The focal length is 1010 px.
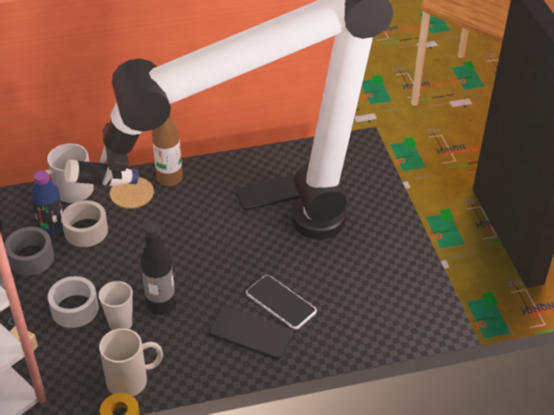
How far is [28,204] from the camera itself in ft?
7.47

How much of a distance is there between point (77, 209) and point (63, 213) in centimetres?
3.9

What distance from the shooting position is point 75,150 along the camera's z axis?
2.28 metres

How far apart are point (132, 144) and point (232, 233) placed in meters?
0.42

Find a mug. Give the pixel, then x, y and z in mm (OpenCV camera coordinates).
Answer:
[128,370], at (-274, 301, 1857)

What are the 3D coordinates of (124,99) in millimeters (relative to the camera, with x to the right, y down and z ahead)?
(-267, -188, 1757)

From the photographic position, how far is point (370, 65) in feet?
13.50

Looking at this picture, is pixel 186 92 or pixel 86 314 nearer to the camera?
pixel 186 92

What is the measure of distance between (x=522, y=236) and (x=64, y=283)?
170.6cm

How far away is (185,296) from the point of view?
2.09 m

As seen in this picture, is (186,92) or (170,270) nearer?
(186,92)

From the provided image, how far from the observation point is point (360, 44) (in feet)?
6.17

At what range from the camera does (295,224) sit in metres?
2.21

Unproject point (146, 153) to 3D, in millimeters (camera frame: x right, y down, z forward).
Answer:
(-349, -145, 2697)

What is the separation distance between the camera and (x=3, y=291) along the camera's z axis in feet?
5.59

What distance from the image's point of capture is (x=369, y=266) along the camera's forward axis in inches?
84.69

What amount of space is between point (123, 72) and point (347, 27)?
1.352ft

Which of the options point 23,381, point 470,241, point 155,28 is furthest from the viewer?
point 470,241
